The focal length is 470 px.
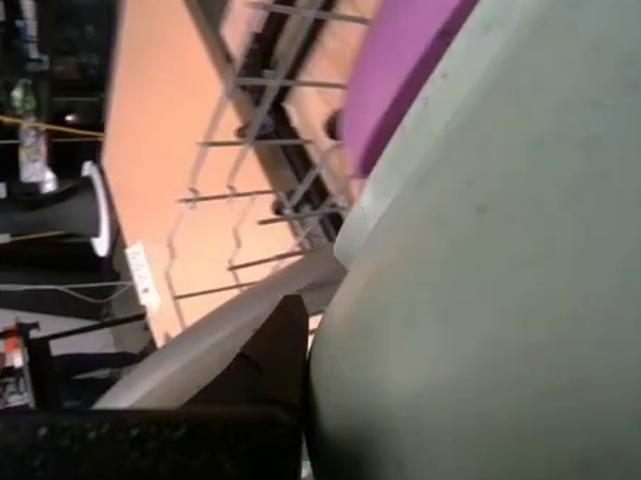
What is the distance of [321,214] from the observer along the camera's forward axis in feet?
1.64

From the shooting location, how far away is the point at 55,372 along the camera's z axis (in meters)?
2.64

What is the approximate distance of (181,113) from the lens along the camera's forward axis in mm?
787

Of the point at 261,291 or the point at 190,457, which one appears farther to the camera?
the point at 261,291

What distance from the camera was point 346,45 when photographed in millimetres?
446

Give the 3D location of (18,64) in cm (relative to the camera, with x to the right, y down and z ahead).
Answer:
(-112.8, -65.8, 163.3)

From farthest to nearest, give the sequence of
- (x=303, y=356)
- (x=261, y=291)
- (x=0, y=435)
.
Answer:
(x=261, y=291), (x=303, y=356), (x=0, y=435)

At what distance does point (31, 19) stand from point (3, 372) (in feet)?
6.44

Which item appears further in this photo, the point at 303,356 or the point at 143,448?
the point at 303,356

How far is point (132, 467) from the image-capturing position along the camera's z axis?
1.33 inches

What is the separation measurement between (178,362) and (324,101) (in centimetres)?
33.9

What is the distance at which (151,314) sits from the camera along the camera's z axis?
43.99 inches

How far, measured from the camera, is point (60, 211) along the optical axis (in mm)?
1710

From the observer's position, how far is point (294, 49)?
0.50 meters

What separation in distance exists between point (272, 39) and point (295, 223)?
21.1 centimetres

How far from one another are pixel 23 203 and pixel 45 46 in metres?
0.58

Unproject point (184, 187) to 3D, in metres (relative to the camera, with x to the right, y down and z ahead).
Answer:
(-0.245, -0.095, 0.821)

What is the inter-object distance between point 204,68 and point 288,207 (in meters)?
0.29

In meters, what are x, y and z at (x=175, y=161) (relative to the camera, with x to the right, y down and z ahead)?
(-0.268, -0.146, 0.844)

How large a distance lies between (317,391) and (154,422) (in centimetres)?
3.7

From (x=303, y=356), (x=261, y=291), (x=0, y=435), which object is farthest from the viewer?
(x=261, y=291)

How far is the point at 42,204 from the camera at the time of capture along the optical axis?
1.69 m
